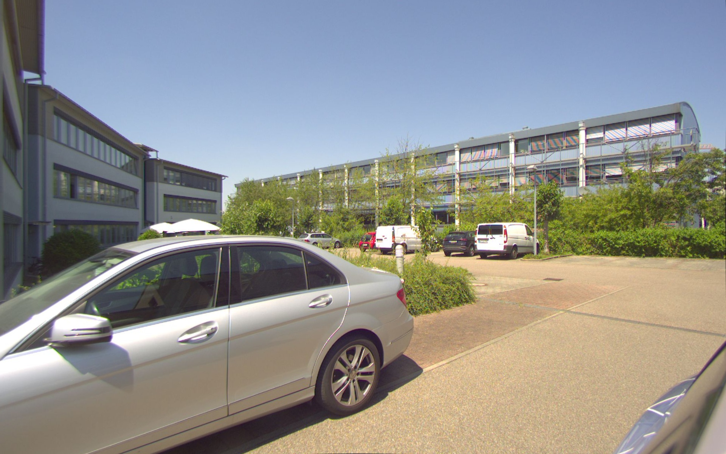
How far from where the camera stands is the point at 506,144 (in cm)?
3758

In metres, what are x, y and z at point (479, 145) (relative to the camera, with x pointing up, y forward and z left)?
(7.66, 38.60, -12.46)

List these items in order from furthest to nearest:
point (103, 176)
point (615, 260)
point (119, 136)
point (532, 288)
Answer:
point (119, 136) → point (103, 176) → point (615, 260) → point (532, 288)

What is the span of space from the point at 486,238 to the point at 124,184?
105 feet

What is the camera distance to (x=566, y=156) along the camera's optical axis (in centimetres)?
3168

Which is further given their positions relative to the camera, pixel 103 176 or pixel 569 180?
pixel 569 180

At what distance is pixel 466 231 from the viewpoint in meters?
22.0

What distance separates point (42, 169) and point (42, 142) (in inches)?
56.3

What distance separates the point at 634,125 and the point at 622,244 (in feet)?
47.8

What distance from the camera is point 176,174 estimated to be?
156 ft

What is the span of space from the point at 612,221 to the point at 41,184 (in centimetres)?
3141

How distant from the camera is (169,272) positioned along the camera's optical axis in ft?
11.6

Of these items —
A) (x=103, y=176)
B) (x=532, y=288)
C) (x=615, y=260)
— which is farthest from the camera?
(x=103, y=176)

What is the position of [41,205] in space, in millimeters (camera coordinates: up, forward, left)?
(913, 20623, 17379)

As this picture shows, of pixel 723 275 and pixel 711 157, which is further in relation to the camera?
pixel 711 157

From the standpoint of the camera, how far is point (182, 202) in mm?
48278

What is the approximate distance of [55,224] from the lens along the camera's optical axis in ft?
73.9

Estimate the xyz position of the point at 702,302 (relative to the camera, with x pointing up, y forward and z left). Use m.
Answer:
(-1.57, 7.64, -7.00)

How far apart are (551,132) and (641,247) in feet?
55.2

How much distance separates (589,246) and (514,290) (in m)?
14.9

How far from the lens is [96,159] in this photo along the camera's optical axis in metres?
28.2

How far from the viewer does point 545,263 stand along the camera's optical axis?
16455 mm

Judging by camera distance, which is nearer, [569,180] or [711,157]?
[711,157]
